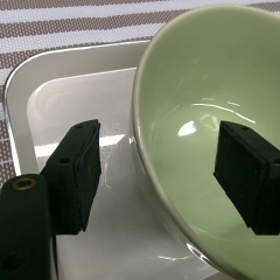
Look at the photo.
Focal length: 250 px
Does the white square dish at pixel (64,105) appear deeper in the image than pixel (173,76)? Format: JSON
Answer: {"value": true}
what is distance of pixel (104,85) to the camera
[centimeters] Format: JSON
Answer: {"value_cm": 16.0}
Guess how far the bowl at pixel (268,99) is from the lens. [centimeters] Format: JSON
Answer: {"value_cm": 14.7}
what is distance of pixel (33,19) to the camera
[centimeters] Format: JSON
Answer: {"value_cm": 17.0}
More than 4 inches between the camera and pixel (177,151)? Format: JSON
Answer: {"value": true}
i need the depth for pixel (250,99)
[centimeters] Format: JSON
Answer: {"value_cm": 15.0}
